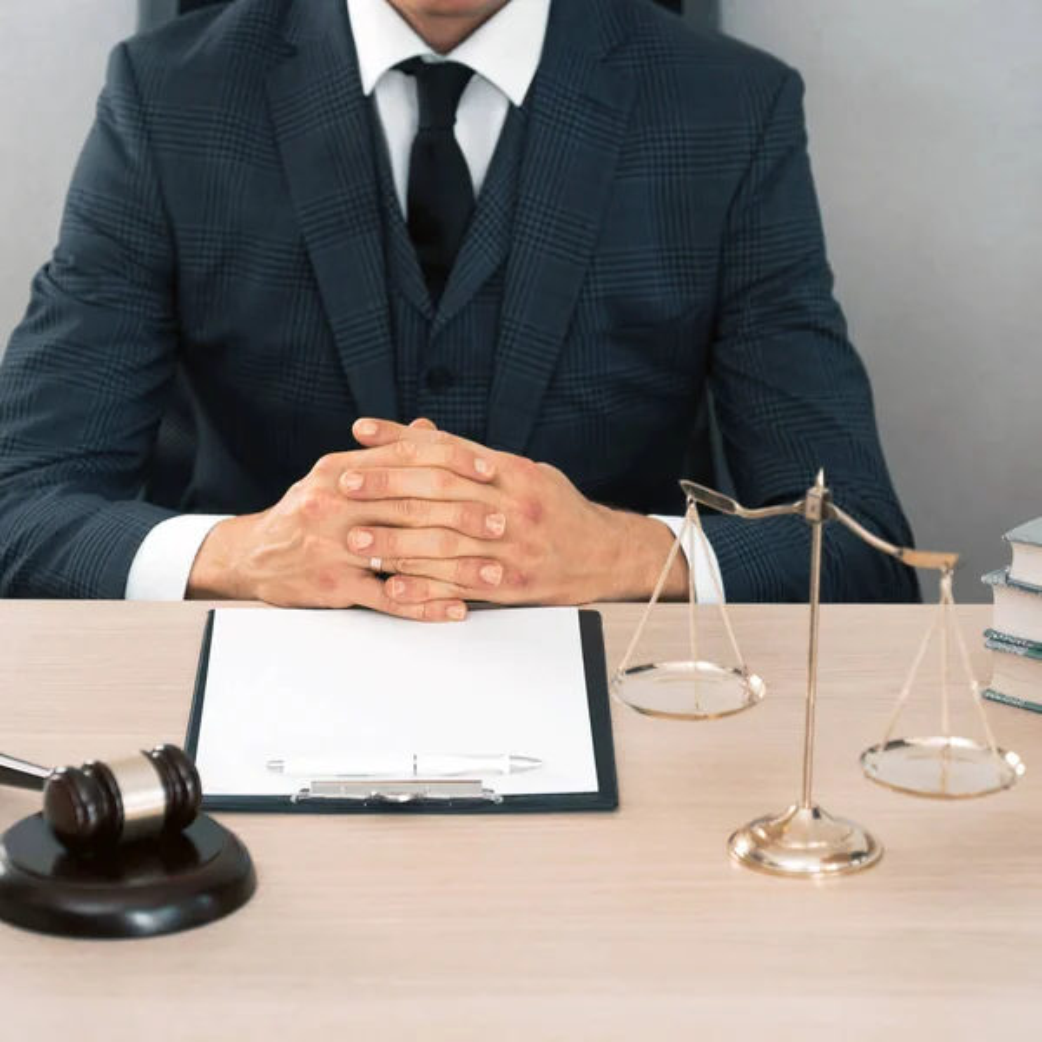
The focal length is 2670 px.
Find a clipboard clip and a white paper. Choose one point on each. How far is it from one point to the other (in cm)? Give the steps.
Clipboard clip: at (398, 791), depth ~ 138.3 cm
White paper: at (395, 695), depth ~ 151.4 cm
Offset across the image ~ 4.2 cm
Depth offset = 151.4 - 138.3 = 13.1 cm
Total distance = sqrt(offset across the image**2 + depth offset**2) = sqrt(4.2**2 + 13.1**2) = 13.8 cm
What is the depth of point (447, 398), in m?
2.092
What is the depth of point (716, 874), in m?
1.309
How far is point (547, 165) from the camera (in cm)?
207.0
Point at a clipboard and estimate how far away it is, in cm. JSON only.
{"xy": [428, 789], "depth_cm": 138.3}
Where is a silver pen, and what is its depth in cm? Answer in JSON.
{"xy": [403, 766], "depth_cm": 140.6}
